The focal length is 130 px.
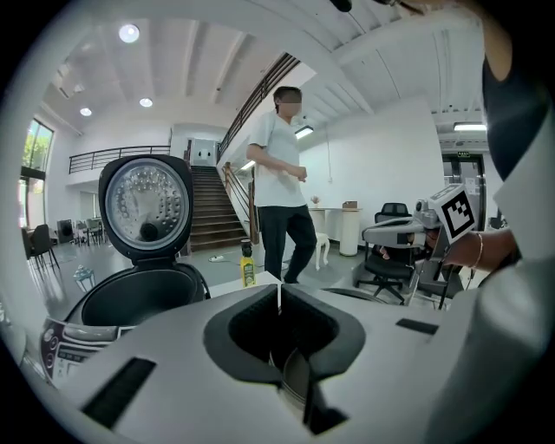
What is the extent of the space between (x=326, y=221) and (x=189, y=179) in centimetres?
259.2

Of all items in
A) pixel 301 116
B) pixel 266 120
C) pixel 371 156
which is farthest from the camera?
pixel 301 116

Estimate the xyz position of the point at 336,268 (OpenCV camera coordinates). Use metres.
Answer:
(0.779, 0.629, 1.599)

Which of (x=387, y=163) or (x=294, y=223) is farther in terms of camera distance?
(x=387, y=163)

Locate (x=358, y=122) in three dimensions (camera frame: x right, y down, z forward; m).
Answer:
(1.448, -1.761, 1.784)

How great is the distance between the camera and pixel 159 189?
0.260m

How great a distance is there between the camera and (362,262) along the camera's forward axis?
1660 mm

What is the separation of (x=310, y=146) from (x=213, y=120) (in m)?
4.765

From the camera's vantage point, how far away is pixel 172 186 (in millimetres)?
274

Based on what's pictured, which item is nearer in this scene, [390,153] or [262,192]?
[262,192]

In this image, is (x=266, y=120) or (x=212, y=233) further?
(x=212, y=233)

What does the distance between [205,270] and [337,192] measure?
2591 millimetres

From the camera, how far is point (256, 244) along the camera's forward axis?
8.811 feet

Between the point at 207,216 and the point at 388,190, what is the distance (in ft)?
11.765

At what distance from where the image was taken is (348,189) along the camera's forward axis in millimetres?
2192

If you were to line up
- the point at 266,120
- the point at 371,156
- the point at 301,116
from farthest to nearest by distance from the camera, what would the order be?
the point at 301,116, the point at 371,156, the point at 266,120

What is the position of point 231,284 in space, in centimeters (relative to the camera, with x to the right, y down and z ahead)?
(-20.1, 27.4, 52.1)

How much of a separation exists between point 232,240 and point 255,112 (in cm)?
270.3

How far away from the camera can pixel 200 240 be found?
229.5 cm

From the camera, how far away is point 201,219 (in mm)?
2733

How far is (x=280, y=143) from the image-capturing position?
78.4cm

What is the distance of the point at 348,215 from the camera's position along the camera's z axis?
6.163ft

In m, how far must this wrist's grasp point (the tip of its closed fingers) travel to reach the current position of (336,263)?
1.918

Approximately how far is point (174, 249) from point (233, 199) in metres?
3.666

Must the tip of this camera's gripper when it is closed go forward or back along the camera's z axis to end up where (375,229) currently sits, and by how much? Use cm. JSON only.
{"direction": "forward", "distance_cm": 8.5}

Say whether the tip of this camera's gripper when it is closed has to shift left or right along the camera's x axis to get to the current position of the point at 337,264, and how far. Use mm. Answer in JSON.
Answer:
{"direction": "right", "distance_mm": 848}

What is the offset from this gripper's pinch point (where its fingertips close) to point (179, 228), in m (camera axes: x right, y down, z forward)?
(-0.270, -0.034, 0.192)
